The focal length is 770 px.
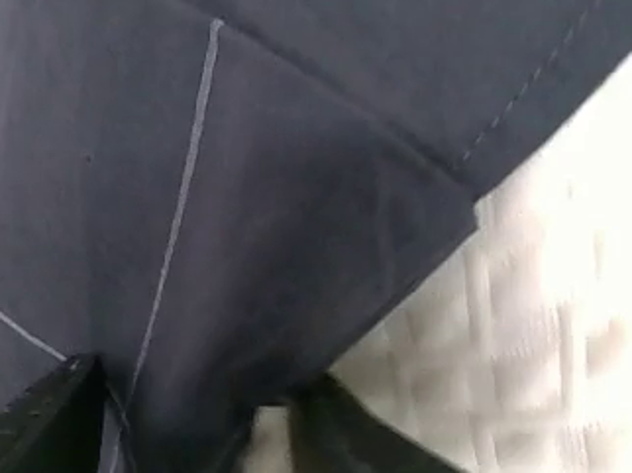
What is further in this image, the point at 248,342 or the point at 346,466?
the point at 248,342

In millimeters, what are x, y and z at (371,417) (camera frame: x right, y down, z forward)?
(8, 25, 107)

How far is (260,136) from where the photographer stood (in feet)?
0.447

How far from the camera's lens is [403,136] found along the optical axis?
13.4 centimetres

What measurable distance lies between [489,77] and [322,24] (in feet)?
0.096

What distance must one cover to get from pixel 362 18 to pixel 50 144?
7.1 centimetres

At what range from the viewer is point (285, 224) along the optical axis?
5.35 inches

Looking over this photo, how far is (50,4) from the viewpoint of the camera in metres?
0.160

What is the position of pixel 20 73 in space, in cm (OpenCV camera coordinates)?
(-6.6, -3.6, 16.6)

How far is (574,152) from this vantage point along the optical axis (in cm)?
15.5

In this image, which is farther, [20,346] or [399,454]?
[20,346]

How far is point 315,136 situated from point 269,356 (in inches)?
1.56

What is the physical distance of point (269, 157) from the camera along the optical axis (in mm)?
136

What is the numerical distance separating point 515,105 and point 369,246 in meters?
0.033

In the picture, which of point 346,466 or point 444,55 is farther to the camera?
point 444,55

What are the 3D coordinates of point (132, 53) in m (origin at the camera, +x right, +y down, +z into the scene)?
(-0.036, -0.035, 0.148)

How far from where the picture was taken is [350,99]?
13.4cm

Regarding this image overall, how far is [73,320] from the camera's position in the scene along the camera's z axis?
0.518 ft

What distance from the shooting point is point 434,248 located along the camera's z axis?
135mm

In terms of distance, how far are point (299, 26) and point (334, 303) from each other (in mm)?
49

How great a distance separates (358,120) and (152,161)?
4.0cm
